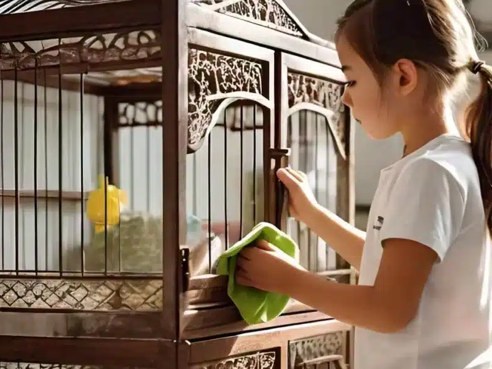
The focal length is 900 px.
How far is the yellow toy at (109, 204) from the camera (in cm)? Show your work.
Opposite edges: (103, 176), (103, 232)
Real size ≈ 10.2 cm
Size in the image = 232 - 176 = 56 px
Depth = focal length × real size / size in the image = 900 × 10.2 / 56 = 163.9 cm
